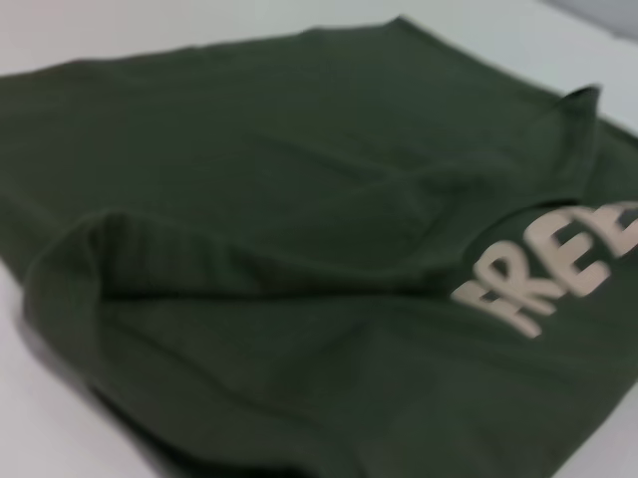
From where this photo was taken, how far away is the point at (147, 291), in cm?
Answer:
28.8
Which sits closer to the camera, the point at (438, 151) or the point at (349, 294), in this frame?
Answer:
point at (349, 294)
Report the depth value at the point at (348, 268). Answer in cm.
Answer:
32.5
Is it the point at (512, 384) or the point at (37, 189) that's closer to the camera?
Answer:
point at (512, 384)
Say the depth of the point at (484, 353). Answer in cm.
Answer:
28.9
